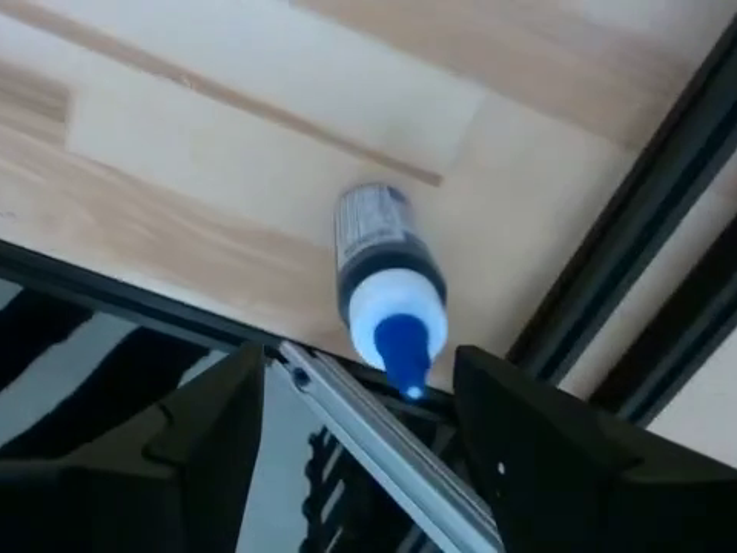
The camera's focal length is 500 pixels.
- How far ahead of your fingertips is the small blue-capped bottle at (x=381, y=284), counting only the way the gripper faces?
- 4.7 cm
